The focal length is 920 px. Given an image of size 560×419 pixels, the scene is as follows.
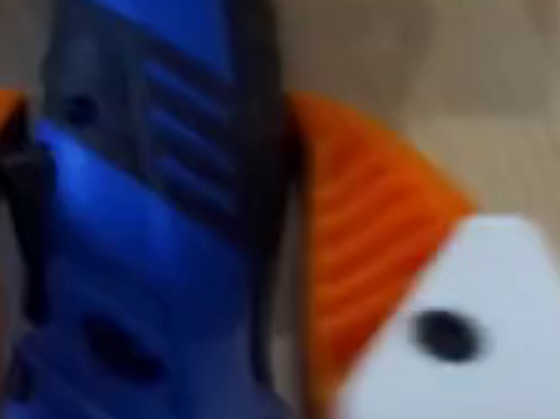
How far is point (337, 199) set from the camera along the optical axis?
0.17m

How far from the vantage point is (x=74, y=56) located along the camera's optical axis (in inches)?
6.63

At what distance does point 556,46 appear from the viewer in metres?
0.23

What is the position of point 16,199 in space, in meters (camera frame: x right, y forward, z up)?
(-0.051, 0.173, 0.002)

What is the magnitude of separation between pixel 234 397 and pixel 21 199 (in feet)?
0.19

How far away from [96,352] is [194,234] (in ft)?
0.10

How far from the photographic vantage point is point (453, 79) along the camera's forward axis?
222mm

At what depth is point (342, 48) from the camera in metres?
0.21

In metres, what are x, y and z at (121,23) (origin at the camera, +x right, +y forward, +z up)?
(-0.029, 0.167, 0.035)

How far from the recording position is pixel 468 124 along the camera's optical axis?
0.23 metres

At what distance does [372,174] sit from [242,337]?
1.59 inches

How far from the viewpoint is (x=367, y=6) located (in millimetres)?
213

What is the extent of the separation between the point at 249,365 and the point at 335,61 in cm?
7.3

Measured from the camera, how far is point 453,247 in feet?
0.53

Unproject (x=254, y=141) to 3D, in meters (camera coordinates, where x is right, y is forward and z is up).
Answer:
(-0.005, 0.177, 0.013)

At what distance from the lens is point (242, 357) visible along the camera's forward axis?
0.18m

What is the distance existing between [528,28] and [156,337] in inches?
4.53
